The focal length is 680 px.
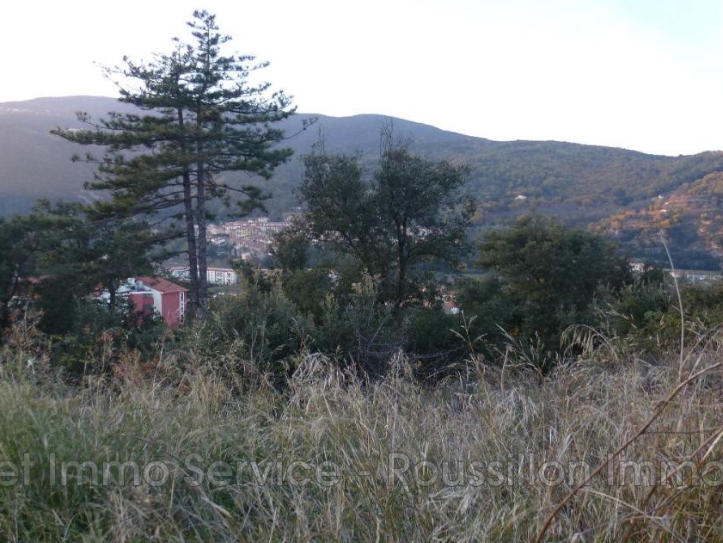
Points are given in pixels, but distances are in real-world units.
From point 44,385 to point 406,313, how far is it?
43.9 ft

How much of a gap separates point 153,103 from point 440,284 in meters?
11.2

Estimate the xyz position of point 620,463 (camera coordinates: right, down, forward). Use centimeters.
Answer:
(79, 59, 209)

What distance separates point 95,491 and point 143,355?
6.80 metres

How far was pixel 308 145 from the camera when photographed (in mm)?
25612

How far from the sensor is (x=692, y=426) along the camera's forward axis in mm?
2313

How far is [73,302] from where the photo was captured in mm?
21917

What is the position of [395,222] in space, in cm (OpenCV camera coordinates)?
(99, -145, 2030)

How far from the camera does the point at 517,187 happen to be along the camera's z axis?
133ft

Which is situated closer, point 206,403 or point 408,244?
point 206,403

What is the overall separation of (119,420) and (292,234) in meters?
19.3

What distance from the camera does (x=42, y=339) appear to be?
4301 millimetres

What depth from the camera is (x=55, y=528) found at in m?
2.13

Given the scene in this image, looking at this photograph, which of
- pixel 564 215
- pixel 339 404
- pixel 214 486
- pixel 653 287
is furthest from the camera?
pixel 564 215

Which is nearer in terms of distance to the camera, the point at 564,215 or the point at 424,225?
the point at 424,225

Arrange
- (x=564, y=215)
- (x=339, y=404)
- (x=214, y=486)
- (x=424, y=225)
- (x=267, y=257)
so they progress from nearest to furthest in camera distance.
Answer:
1. (x=214, y=486)
2. (x=339, y=404)
3. (x=424, y=225)
4. (x=267, y=257)
5. (x=564, y=215)

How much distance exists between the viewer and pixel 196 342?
6932mm

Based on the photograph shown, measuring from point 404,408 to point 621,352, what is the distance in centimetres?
235

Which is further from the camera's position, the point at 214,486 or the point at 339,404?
the point at 339,404

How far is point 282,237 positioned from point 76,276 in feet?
22.8

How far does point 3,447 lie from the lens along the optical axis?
242 centimetres

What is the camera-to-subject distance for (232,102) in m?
23.8

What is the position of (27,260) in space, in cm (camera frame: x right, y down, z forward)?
(-1190, -40, 2415)
